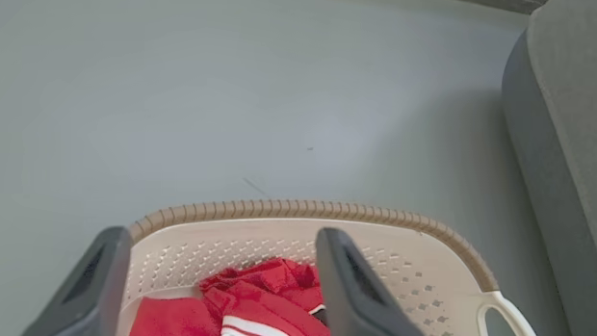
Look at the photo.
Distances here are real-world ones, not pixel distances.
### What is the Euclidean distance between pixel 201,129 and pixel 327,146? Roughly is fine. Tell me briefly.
As the crow flies, pixel 201,129 to pixel 327,146 is 15 centimeters.

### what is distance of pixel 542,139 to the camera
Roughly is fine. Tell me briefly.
The image puts pixel 542,139 at a depth of 51 centimeters.

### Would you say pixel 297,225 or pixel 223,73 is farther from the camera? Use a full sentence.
Of the pair pixel 297,225 and pixel 223,73, the one farther out is pixel 223,73.

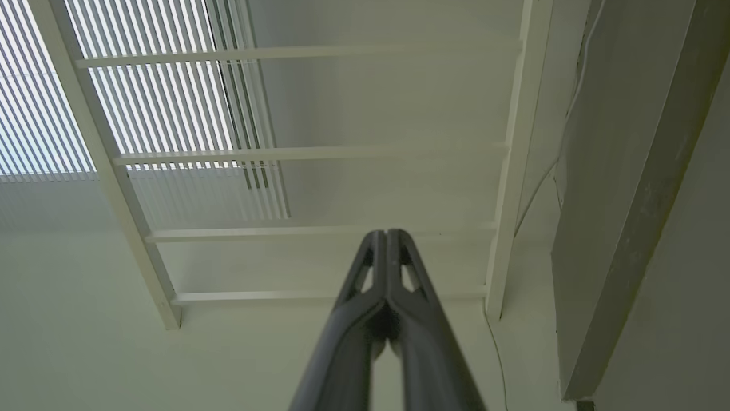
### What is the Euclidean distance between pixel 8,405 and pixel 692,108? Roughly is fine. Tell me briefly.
As the crow flies, pixel 8,405 to pixel 692,108 is 165 centimeters.

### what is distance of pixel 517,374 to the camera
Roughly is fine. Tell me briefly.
The image puts pixel 517,374 at a depth of 94 centimeters.

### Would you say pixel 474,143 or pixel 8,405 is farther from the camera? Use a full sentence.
Of the pair pixel 474,143 and pixel 8,405, the one farther out is pixel 8,405.

